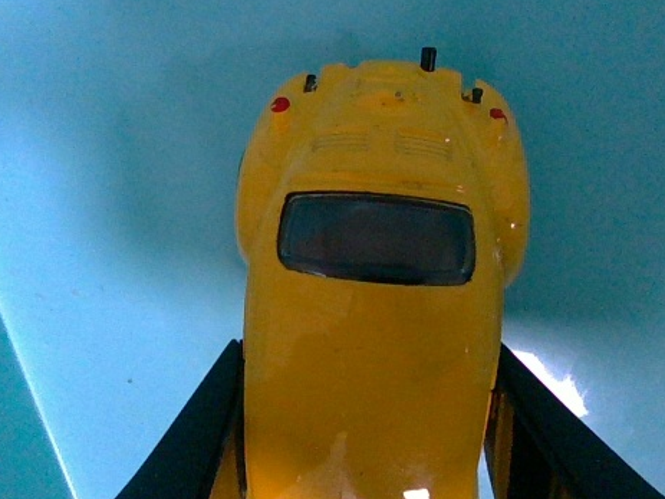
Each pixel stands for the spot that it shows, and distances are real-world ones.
**Question:** For the log: distance between the spot at [33, 82] and the spot at [96, 435]? Round it.
**Answer:** About 0.09 meters

**Question:** For the log: distance between the spot at [79, 291] and the spot at [464, 151]? Round it.
**Answer:** About 0.09 meters

**Question:** For the log: distance between the spot at [16, 262] and the spot at [81, 229]? Round it.
**Answer:** About 0.02 meters

**Question:** Tell me the distance from the viewpoint to the spot at [33, 82]. Round it.
**Answer:** About 0.12 meters

**Question:** What's the depth of the spot at [81, 229] in this frame? Round it.
**Answer:** About 0.12 meters

